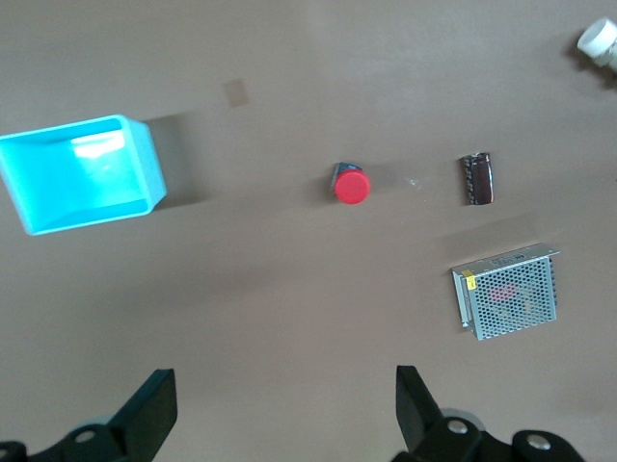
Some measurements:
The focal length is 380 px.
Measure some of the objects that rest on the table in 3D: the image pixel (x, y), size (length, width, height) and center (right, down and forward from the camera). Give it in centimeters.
1. bottle with red cap: [350, 183], [4.0, 3.9, 7.6], [4.7, -6.0, 44.4] cm
2. dark brown cylinder: [477, 167], [6.4, 3.0, 2.1], [21.5, -6.7, 47.3] cm
3. metal power supply: [514, 291], [13.0, 10.5, 3.8], [27.0, 8.2, 50.7] cm

